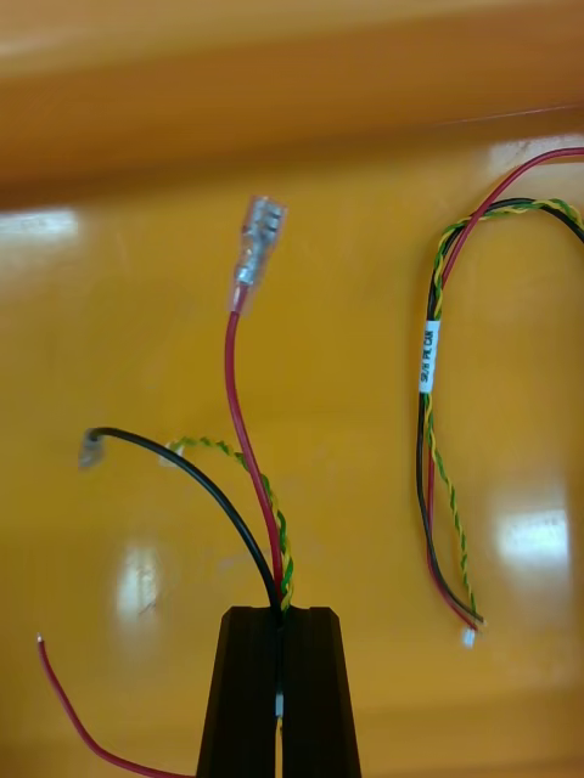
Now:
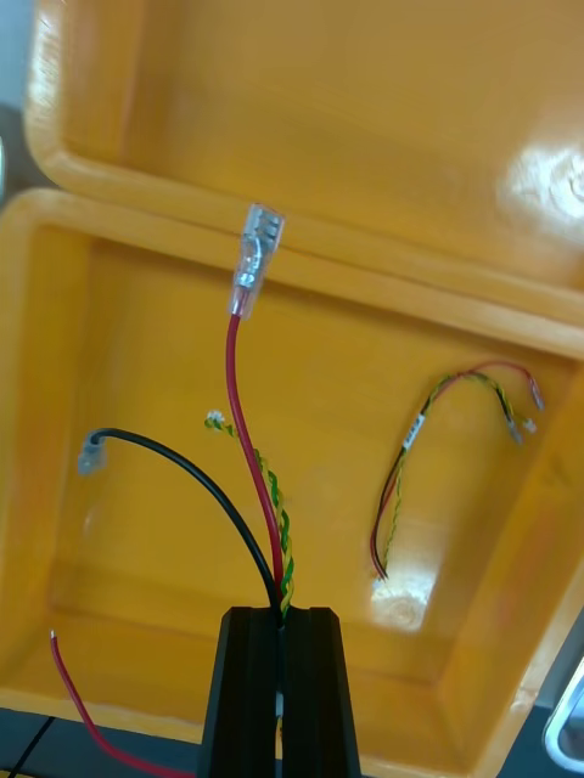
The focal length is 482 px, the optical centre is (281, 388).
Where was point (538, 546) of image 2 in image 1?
out of view
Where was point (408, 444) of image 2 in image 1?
[427, 384]
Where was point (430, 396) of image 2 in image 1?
[433, 277]
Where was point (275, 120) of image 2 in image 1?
out of view
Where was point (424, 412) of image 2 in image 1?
[433, 314]
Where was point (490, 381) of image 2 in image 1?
[540, 202]
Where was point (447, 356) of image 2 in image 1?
[436, 188]
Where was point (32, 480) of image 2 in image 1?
out of view
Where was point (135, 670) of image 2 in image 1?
out of view
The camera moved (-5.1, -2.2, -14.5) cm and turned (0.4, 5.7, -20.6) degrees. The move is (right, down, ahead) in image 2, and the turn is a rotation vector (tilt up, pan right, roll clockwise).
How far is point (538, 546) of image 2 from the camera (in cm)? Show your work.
In image 1: out of view, so can't triangulate
Depth by eye ≈ 29.8 cm
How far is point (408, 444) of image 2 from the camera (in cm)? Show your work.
In image 1: (427, 384)
Lens distortion: small
With the camera's turn undone = (427, 384) rotated by (-0.4, -5.7, 20.6) degrees = (369, 429)
Shift in x = 369 − 408 = -39 px
Pixels from centre = 369 − 281 = 88 px
Depth = (focal length × move right − pixels from centre × move ahead) ÷ shift = (482 × (-5.1) − 88 × (-14.5)) ÷ (-39) = (-2458.2 − (-1276)) ÷ (-39) = -1182.2 ÷ (-39) = 30.3 cm
